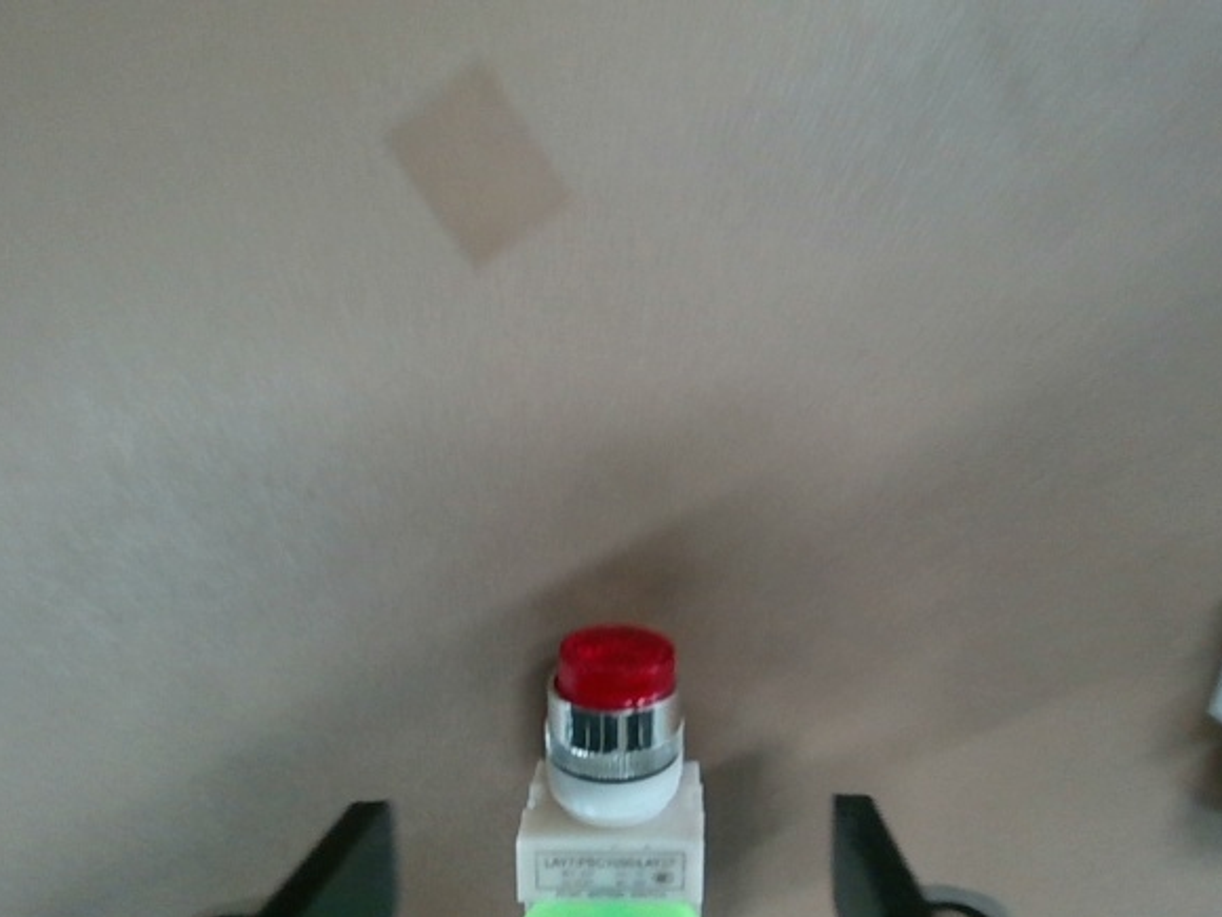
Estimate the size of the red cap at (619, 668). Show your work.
Physical span: about 2.2 cm
Edges: (559, 668), (673, 668)
Span in the image = 673 - 559 = 114 px
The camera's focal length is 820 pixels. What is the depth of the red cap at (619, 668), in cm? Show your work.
Distance = focal length * physical span / span in the image = 820 * 2.2 / 114 = 15.8 cm
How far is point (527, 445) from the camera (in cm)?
16.3
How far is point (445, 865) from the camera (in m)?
0.187
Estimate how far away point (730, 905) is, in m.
0.191
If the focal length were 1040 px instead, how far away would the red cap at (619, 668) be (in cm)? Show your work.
Distance = focal length * physical span / span in the image = 1040 * 2.2 / 114 = 20.1 cm
